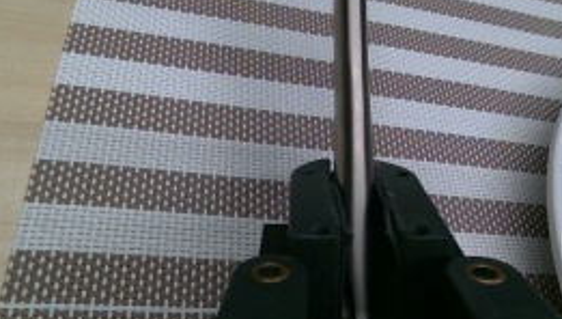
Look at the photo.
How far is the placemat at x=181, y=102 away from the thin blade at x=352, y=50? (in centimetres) 5.9 cm
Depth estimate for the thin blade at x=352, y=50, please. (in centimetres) That's 9.0 cm.
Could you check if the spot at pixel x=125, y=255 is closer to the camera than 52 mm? no
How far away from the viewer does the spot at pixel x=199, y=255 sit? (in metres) Its depth is about 0.111 m.
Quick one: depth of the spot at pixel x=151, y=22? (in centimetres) About 14.5 cm.
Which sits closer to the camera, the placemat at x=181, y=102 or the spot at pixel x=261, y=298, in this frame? The spot at pixel x=261, y=298 is closer to the camera.
